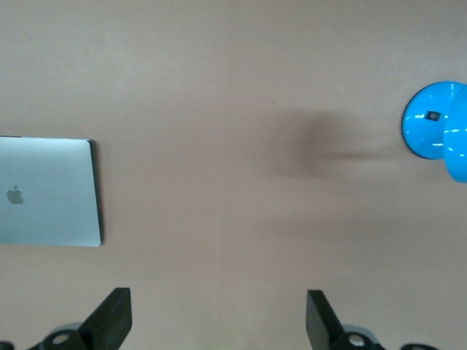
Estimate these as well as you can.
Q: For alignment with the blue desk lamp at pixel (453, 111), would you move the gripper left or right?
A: Right, as far as I can tell.
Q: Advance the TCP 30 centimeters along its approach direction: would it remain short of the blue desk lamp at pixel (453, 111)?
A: no
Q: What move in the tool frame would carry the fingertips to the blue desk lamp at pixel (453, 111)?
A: The gripper should go 24.2 centimeters right, 12.2 centimeters up and 17.0 centimeters forward.
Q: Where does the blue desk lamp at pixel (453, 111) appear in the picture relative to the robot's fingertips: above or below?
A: The blue desk lamp at pixel (453, 111) appears above the robot's fingertips in the picture.
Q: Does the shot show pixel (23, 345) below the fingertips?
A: Yes.
